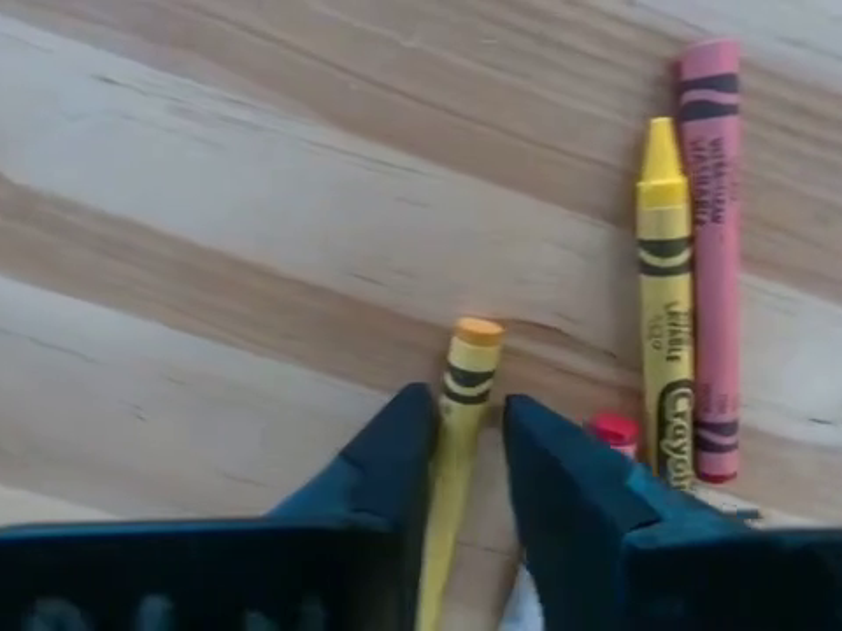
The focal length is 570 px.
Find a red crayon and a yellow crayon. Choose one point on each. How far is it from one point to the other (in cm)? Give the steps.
Red crayon: pixel (707, 116), depth ≈ 9.1 cm
Yellow crayon: pixel (662, 190), depth ≈ 9.2 cm
Difference across the image ≈ 1.4 cm
Depth difference = 9.2 - 9.1 = 0.1 cm
Total distance = sqrt(difference across the image^2 + depth difference^2) = sqrt(1.4^2 + 0.1^2) = 1.4 cm
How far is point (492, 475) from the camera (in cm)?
11.4
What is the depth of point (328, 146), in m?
0.095
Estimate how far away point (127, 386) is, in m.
0.106
